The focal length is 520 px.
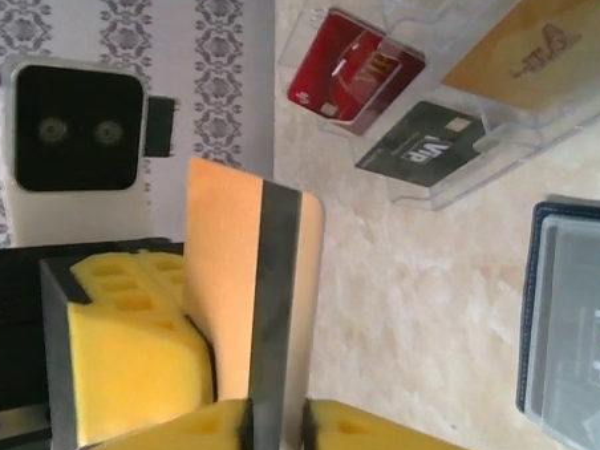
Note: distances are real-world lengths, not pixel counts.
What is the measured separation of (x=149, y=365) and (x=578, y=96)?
214 millimetres

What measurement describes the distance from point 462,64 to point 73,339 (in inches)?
7.47

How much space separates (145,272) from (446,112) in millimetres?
177

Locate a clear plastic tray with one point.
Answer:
[515, 126]

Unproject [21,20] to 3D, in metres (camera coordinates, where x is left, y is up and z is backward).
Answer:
(0.375, 0.276, -0.683)

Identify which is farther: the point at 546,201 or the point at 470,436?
the point at 470,436

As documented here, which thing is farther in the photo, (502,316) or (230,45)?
(230,45)

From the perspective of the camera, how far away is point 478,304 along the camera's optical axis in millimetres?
301

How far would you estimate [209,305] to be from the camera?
11.6cm

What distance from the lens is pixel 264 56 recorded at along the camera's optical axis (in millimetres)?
789

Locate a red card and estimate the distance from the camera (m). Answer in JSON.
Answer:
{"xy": [355, 68], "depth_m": 0.288}

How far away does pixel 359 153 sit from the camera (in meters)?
0.329

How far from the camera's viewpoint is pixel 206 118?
2.519ft

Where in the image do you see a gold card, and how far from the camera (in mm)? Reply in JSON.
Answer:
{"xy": [562, 29], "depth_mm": 200}

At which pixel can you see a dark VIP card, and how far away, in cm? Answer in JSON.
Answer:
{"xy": [421, 142], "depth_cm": 29.2}

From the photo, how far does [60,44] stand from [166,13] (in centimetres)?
15.4

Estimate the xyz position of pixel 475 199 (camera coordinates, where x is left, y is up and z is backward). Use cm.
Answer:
(-10.0, 1.4, -30.4)

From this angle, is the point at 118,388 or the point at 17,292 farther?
the point at 17,292

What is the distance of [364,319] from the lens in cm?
44.7

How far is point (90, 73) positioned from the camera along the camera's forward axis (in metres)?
0.166

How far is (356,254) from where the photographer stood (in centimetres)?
46.2
